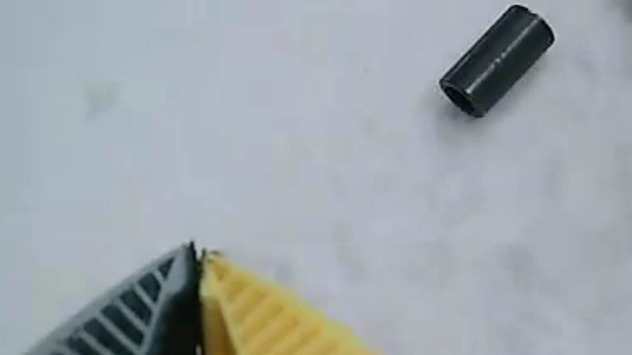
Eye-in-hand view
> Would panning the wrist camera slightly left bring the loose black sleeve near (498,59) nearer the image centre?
No
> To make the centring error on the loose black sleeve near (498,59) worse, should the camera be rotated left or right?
Left
